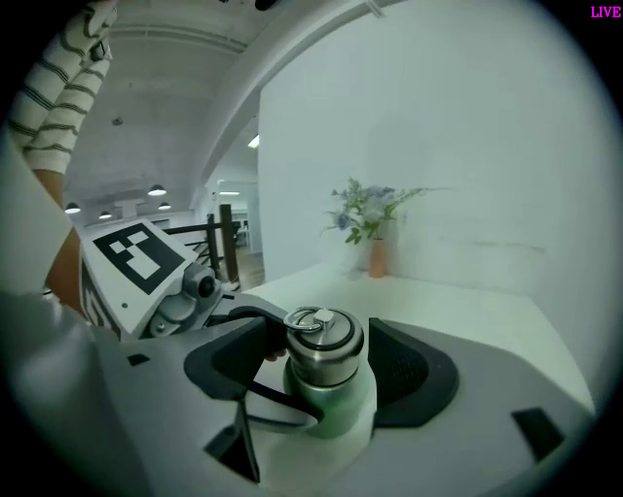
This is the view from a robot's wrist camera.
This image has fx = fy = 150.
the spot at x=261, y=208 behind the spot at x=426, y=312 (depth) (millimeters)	755
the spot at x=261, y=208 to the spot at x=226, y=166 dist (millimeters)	3705
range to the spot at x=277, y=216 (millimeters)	886
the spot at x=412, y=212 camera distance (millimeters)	401
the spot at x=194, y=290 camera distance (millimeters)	87
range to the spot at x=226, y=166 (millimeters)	3431
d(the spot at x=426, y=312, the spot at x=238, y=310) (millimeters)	369
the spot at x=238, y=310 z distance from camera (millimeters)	121
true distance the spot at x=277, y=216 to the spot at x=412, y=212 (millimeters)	720
